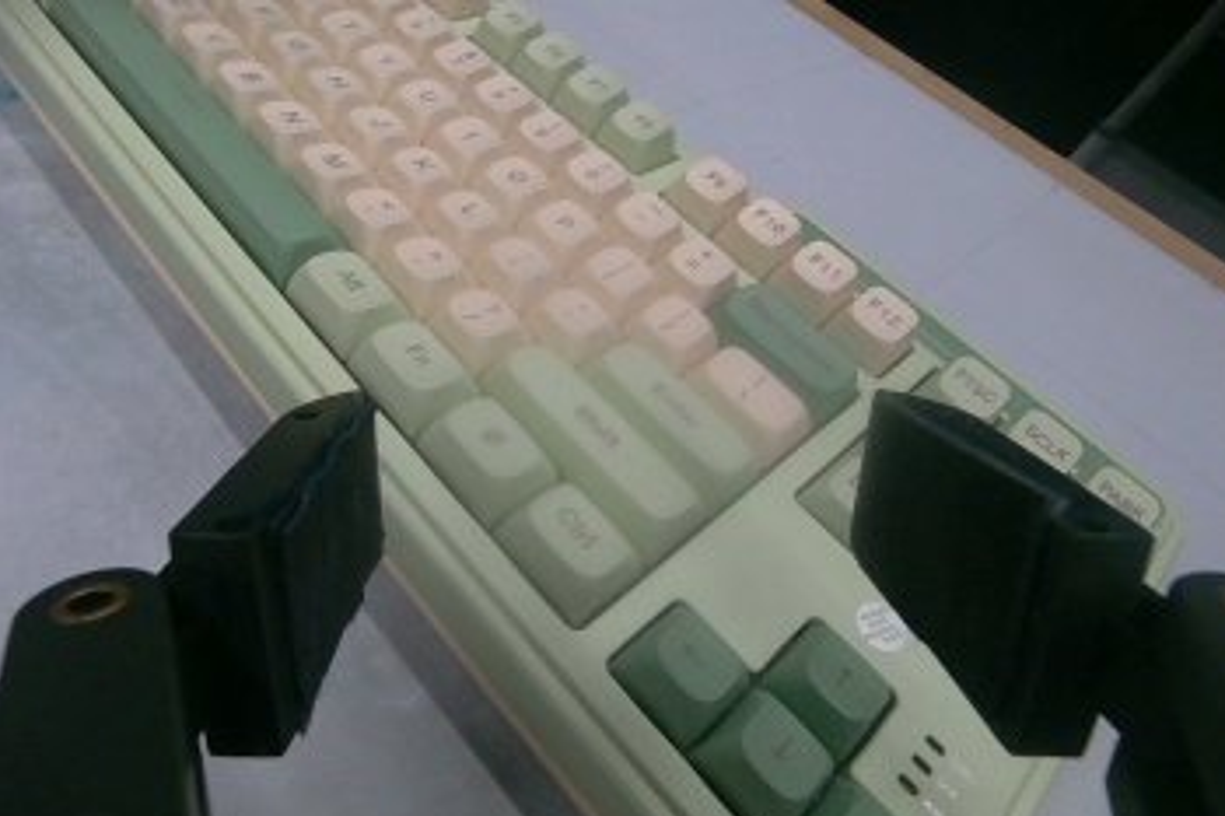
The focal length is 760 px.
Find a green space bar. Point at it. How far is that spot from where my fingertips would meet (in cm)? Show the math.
Where the fingertips would meet: pixel (618, 464), depth ≈ 11.2 cm
Green space bar: pixel (267, 215), depth ≈ 16.4 cm
Ahead = object depth - fingertip depth = 16.4 - 11.2 = 5.2 cm
Right of the fingertips ≈ -7.2 cm
Down from the fingertips ≈ -5.1 cm
Total distance = √(ahead² + right² + down²) = √(5.2² + (-7.2)² + (-5.1)²) = 10.2 cm
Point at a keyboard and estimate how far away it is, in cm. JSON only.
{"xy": [439, 225], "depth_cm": 17.8}
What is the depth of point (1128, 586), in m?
0.067
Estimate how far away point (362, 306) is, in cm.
15.4
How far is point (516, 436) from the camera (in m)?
0.144
